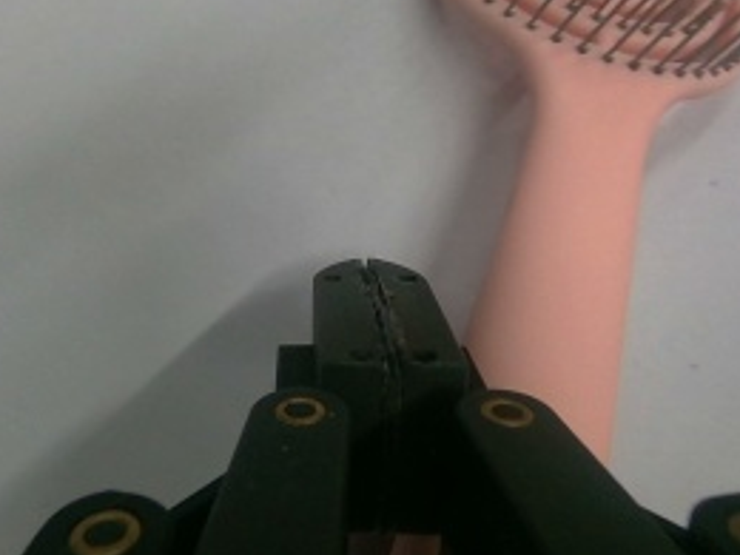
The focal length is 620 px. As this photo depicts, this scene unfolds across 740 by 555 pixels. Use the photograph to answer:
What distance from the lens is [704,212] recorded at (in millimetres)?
138

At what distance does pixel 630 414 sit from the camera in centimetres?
12.6

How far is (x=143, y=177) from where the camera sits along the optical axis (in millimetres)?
119

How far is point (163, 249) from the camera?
11.7 cm

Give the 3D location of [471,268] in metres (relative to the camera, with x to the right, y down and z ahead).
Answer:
(0.019, -0.002, 0.119)

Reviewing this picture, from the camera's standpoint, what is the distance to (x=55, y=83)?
12.0 centimetres

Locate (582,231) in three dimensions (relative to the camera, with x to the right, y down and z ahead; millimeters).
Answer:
(33, -7, 101)

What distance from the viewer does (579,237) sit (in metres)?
0.10

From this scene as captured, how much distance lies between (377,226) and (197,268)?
36 millimetres

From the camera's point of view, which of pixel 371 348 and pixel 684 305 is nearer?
pixel 371 348

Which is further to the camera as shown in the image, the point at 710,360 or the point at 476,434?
the point at 710,360

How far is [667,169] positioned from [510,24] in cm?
5.0

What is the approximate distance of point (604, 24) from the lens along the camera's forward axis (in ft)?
0.38

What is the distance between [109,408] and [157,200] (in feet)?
0.13

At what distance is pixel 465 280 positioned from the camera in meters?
0.12

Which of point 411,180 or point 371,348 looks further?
point 411,180

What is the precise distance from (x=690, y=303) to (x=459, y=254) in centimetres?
5.0

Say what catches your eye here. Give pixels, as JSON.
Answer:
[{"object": "handle", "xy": [562, 274]}]
